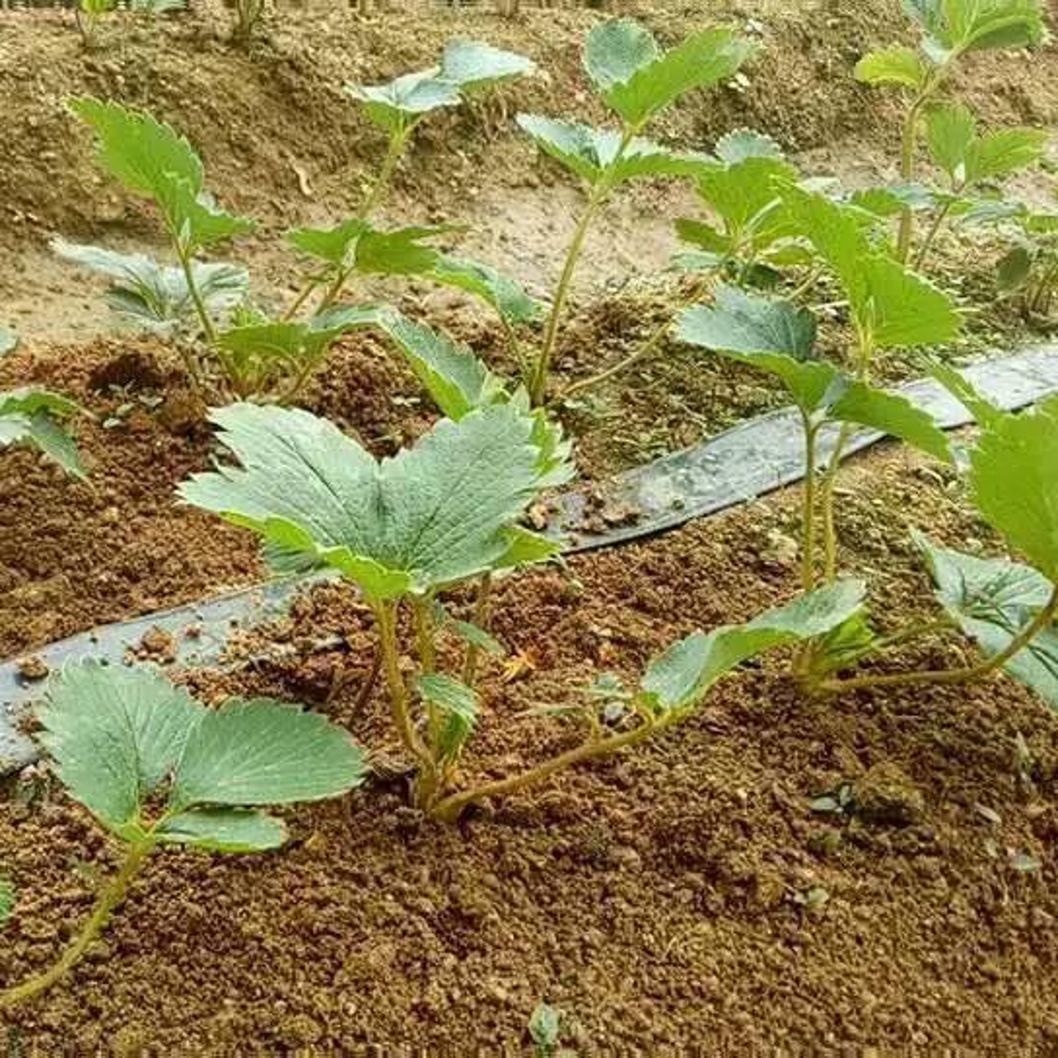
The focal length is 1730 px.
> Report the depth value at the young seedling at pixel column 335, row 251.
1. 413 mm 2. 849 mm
2
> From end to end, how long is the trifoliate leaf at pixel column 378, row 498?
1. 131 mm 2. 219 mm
1
